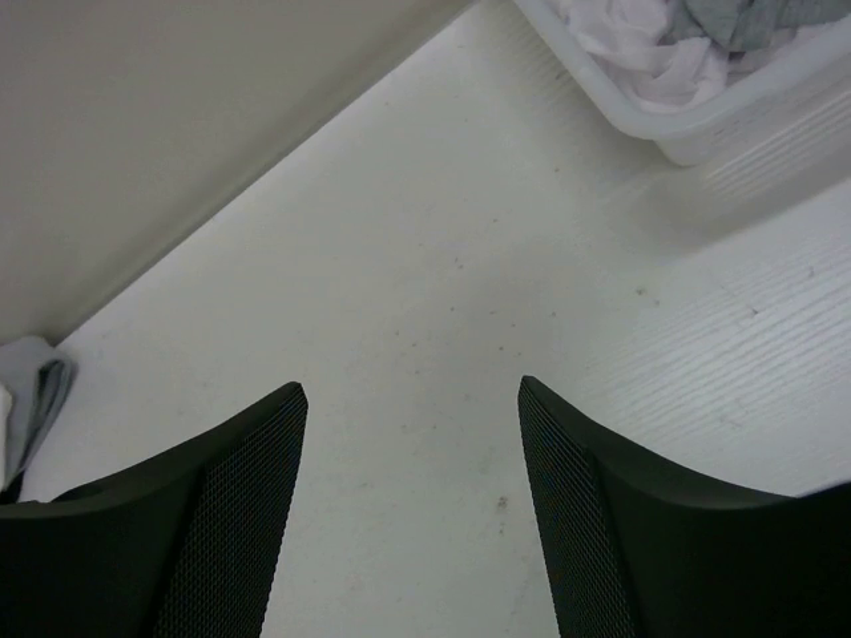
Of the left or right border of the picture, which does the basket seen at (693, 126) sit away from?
left
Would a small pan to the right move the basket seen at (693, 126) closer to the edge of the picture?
no
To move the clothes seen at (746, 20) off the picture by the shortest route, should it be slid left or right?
right
